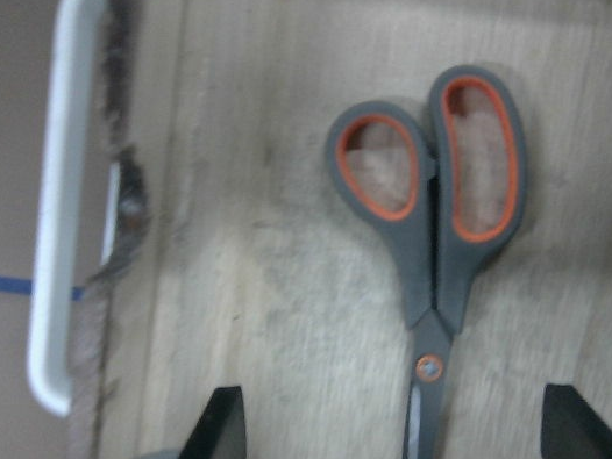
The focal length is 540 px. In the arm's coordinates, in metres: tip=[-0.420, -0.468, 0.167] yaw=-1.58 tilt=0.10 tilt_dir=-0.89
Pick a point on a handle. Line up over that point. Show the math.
Handle: at (83, 4)
Spot straight below the gripper: (372, 330)
Offset right in the picture ~ -0.102 m
Offset up in the picture ~ 0.126 m
Picture right, in the arm's axes = (cos(yaw), sin(yaw)) = (cos(-1.58), sin(-1.58)) = (-0.009, -1.000)
Picture up, in the arm's axes = (-sin(yaw), cos(yaw)) = (1.000, -0.009)
Move = offset right * picture right + offset up * picture up = -0.102 * (-0.009, -1.000) + 0.126 * (1.000, -0.009) = (0.127, 0.101) m
New position = tip + move = (-0.420, -0.468) + (0.127, 0.101) = (-0.293, -0.367) m
Length of the move = sqrt(0.127**2 + 0.101**2) = 0.162 m
Lined up before the move (within 0.02 m)? 0.162 >= 0.02, so no
